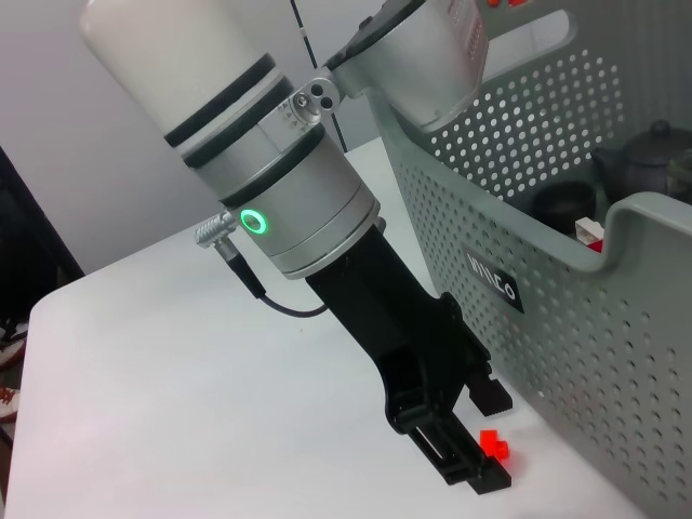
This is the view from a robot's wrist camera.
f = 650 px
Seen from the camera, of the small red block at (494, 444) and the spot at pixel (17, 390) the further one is the spot at pixel (17, 390).
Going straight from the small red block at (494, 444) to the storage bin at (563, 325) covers 10.9 cm.
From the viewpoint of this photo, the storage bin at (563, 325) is 28.4 cm away.
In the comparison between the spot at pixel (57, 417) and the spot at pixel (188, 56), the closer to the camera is the spot at pixel (188, 56).
